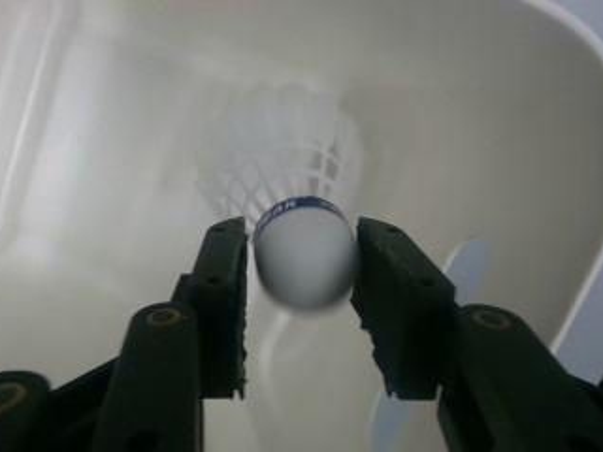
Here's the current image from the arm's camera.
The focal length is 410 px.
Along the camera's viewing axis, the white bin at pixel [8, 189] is 24 cm out.
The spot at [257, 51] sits 22 cm from the camera.
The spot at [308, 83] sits 23 cm from the camera.
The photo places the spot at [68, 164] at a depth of 24 cm.
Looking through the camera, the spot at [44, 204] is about 24 cm away.
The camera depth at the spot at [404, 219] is 24 cm.
